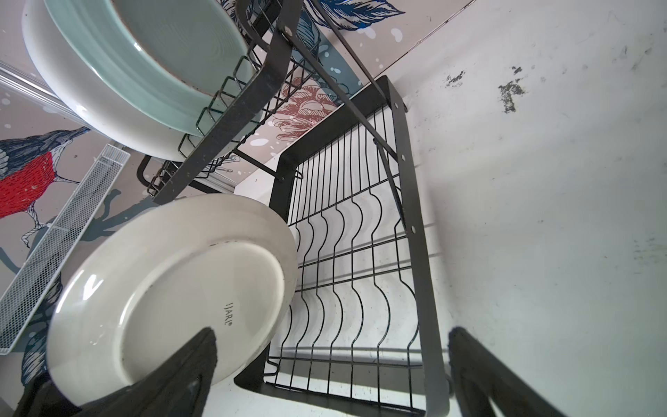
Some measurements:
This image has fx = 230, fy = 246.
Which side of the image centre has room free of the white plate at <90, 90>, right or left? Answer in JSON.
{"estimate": "right"}
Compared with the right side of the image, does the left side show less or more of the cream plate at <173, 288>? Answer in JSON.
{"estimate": "more"}
